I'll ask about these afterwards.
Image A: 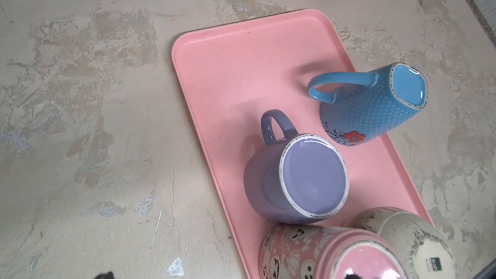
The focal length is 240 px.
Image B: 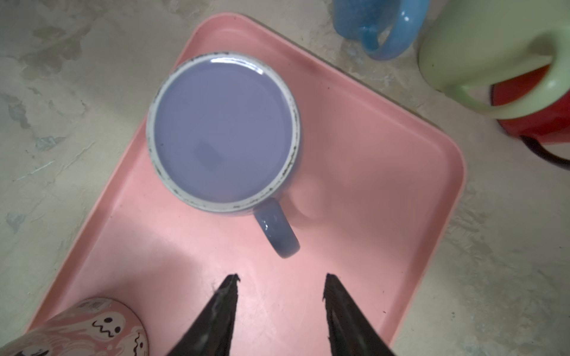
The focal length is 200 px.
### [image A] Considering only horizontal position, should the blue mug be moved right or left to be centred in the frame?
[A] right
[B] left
B

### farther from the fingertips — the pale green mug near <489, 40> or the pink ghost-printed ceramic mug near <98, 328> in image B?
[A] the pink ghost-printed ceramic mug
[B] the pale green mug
B

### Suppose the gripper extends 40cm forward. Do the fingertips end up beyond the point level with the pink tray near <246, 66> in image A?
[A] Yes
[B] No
A

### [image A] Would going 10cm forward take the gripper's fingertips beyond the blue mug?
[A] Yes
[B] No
B

